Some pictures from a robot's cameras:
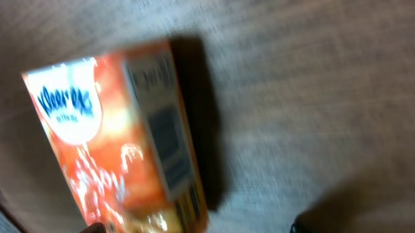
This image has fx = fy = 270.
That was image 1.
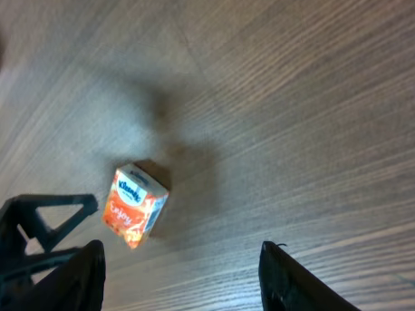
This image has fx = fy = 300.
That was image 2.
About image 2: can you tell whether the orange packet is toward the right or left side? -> left
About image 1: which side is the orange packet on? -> left
